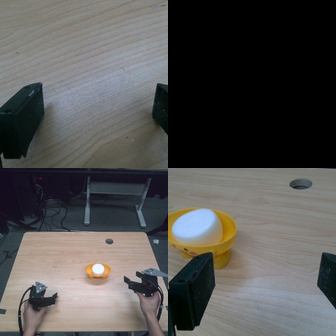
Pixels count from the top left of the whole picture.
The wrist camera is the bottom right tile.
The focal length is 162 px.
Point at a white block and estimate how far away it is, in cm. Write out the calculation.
Position in the image: (198, 226)
Opposite edges: (171, 229), (222, 225)
Apparent span = √((222 - 171)² + (229 - 225)²) = 51 px
Actual span ≈ 6.6 cm
Depth = focal length · actual span / apparent span = 162 · 6.6 / 51 = 21.0 cm
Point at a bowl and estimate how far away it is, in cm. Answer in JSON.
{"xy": [198, 244], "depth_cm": 20.3}
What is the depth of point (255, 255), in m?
0.246
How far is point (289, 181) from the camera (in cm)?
37.9
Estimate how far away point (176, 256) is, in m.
0.267
